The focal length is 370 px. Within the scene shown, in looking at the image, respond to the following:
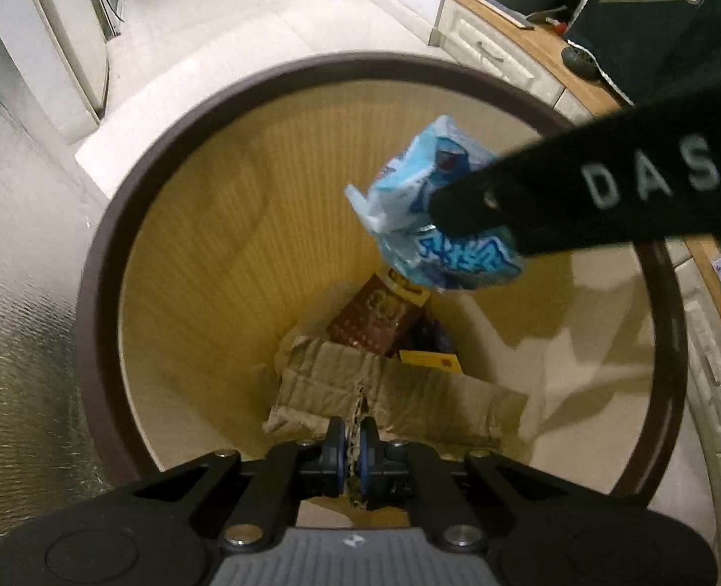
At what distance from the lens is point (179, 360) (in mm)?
159

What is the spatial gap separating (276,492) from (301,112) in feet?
0.590

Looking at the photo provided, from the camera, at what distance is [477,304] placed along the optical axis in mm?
318

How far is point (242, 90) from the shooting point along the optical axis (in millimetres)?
151

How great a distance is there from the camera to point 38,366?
0.173 metres

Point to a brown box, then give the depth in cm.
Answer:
[379,315], 31.5 cm

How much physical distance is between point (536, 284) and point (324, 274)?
175 millimetres

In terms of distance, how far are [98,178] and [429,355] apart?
929 mm

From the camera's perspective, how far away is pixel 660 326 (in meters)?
0.128

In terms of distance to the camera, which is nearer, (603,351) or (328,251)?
(603,351)

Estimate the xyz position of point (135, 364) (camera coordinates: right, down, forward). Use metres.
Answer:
(-0.083, 0.024, 0.117)

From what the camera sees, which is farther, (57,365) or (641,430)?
(57,365)

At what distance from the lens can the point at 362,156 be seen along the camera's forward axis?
0.226 meters

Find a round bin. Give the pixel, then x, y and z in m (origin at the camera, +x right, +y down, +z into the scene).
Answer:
(105, 295), at (-0.091, -0.002, 0.110)

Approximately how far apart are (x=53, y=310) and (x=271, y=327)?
18.4 cm

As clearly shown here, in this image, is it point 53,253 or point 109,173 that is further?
point 109,173

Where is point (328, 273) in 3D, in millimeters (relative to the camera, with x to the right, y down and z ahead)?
(-27, -17, 323)

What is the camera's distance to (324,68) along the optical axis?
0.164 metres

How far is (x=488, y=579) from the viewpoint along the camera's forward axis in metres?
0.042
